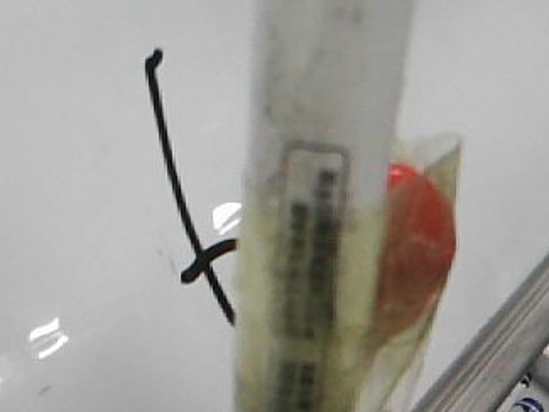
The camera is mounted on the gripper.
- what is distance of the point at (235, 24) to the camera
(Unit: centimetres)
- 21.3 centimetres
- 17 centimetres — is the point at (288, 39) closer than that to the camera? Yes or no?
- yes
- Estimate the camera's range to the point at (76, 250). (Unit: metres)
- 0.177 metres
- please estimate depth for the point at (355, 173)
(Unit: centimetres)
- 8.1 centimetres
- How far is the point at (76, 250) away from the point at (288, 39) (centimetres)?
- 11.3 centimetres
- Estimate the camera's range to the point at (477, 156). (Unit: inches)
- 10.2 inches
